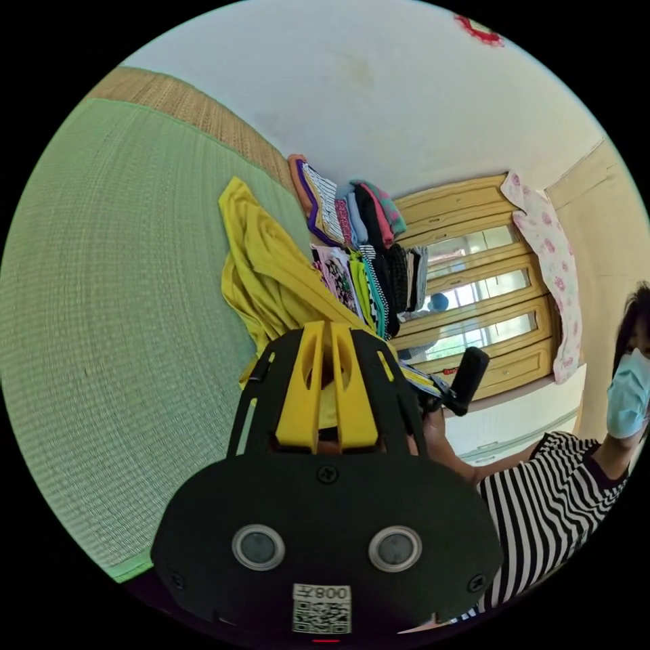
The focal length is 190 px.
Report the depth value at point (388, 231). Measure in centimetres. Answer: It's 143.9 cm away.
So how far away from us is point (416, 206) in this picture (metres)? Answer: The depth is 1.672 m.
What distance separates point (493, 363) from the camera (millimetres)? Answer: 1659 mm, roughly.
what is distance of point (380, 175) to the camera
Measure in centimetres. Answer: Roughly 134.1 cm from the viewpoint.
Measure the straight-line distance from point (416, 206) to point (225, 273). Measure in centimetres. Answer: 212.7 cm
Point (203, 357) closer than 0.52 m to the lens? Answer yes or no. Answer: yes
